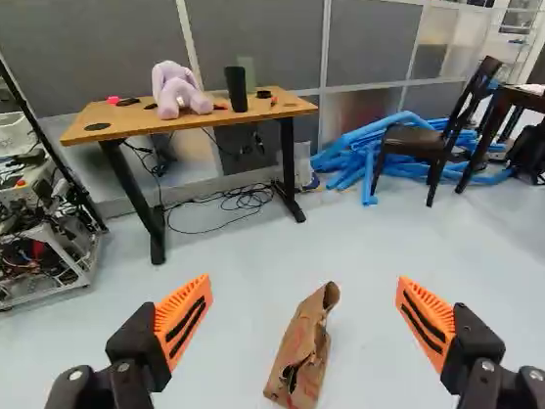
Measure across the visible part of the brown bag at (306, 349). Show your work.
Real size ≈ 44.8 cm
Endpoints: (286, 407), (331, 282)
Apparent size = sqrt((331 - 286)^2 + (407 - 282)^2) = 133 px
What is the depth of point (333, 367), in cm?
91.5
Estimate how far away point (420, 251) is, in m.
1.391
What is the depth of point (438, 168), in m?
1.584
